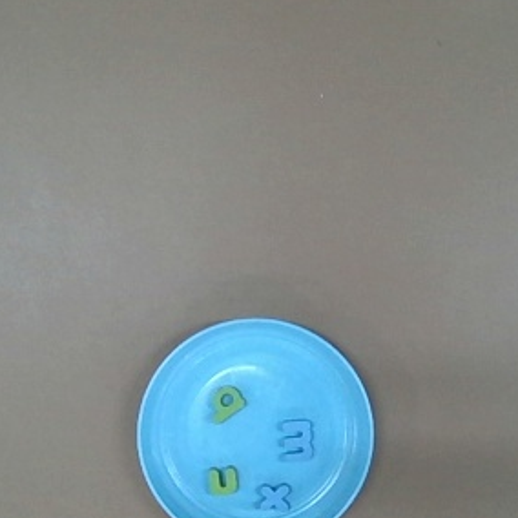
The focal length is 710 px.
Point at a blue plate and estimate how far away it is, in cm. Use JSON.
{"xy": [254, 414], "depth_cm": 61.6}
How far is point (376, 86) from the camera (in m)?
0.606
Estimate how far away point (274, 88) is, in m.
0.605
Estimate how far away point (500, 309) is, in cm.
61.9
